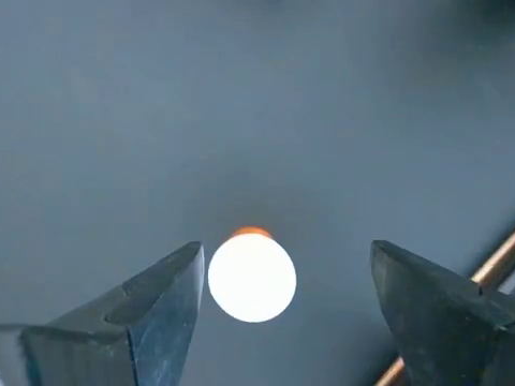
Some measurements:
Question: how far do the fingers have to go forward to get to the upright orange bottle at (251, 276)
Round it.
Answer: 6 cm

Question: How far to the left or right of where the gripper is pointing is the upright orange bottle at (251, 276)? Round it.
Answer: left by 1 cm

Question: Up or down in my own frame, to aim at the upright orange bottle at (251, 276)?
Answer: down

